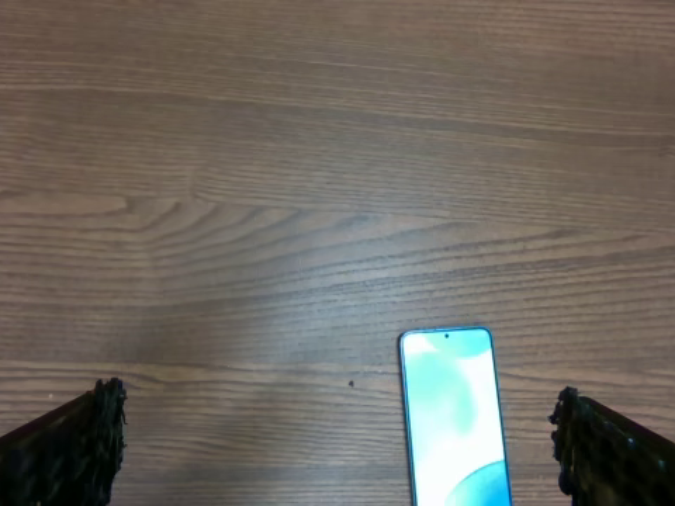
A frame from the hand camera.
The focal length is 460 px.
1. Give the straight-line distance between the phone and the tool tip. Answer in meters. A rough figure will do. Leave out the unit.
0.27
